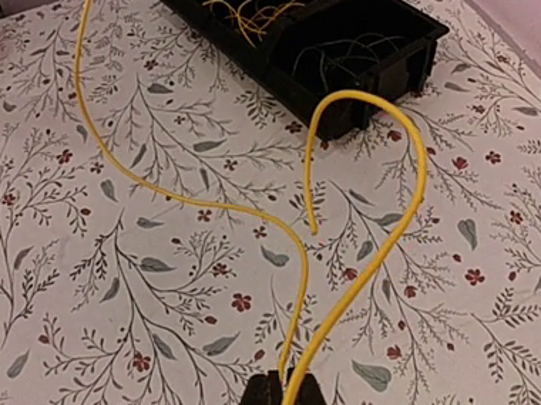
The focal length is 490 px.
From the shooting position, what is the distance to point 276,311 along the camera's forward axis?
0.390 metres

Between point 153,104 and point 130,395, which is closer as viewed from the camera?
point 130,395

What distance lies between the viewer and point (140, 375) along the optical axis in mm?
362

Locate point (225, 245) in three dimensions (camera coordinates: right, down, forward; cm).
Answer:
(-3.9, 3.8, 42.7)

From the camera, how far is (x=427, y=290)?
39.2 cm

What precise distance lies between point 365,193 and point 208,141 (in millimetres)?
169

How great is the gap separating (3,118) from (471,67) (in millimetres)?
583

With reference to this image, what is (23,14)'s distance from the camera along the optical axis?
665 millimetres

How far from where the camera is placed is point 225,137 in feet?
1.635

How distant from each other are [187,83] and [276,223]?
0.220 m

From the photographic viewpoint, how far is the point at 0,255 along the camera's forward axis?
0.426m

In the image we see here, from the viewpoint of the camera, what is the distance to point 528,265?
397 millimetres

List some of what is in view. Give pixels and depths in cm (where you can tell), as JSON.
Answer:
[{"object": "table", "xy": [467, 191], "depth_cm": 44.6}, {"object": "bin", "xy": [389, 41]}]

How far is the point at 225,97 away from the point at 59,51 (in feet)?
0.871

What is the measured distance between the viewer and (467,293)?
0.388 meters

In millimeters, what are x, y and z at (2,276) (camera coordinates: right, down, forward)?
(-254, 76, 413)

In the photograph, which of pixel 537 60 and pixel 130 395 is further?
pixel 537 60
